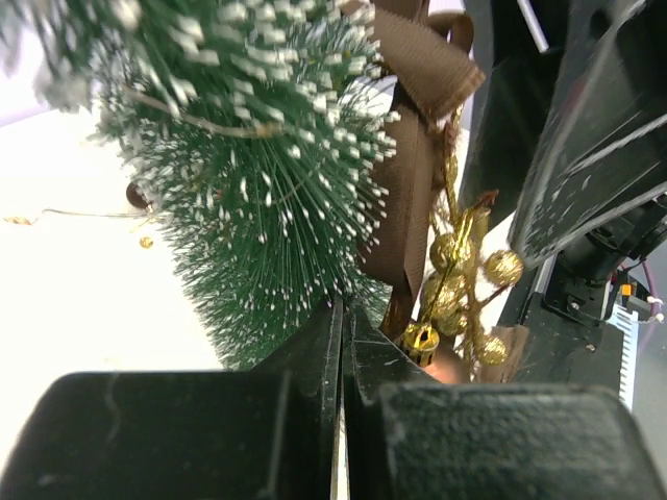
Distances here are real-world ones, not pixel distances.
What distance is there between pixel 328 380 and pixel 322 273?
55 mm

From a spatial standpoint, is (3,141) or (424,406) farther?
(3,141)

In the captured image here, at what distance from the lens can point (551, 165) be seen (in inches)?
5.46

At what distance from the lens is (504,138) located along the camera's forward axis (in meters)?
0.180

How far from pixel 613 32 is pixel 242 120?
0.116m

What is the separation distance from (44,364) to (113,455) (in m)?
0.421

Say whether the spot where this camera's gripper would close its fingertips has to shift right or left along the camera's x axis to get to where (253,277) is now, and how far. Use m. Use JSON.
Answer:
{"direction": "left", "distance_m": 0.029}

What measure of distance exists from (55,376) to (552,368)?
0.491 meters

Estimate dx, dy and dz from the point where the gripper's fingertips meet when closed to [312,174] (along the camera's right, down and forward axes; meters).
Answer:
(-0.008, -0.039, -0.041)

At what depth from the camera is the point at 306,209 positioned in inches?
4.53

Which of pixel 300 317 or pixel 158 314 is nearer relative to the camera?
pixel 300 317

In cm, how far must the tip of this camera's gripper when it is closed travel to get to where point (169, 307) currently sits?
32.4

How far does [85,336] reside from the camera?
383mm

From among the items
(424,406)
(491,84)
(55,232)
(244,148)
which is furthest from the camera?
(55,232)

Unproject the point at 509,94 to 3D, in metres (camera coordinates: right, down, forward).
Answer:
(0.074, -0.068, 0.176)

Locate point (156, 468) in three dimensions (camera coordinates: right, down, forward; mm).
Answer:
(-13, 16, 29)

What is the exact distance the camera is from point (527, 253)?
147mm

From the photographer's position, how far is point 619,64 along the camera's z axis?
131 mm

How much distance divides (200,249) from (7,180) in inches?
20.48

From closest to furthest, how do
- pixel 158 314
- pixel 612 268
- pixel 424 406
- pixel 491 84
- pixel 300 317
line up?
1. pixel 424 406
2. pixel 300 317
3. pixel 491 84
4. pixel 158 314
5. pixel 612 268

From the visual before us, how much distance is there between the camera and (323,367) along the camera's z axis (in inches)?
3.20

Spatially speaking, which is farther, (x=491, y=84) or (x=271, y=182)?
(x=491, y=84)

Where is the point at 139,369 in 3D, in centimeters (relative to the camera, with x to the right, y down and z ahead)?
(-18.3, 10.9, 37.1)

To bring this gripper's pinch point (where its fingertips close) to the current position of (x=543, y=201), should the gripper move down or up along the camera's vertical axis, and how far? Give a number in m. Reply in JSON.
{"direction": "up", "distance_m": 0.036}

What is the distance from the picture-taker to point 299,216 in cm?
11.6

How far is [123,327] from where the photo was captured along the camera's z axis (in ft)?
1.298

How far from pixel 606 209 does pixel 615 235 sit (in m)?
0.393
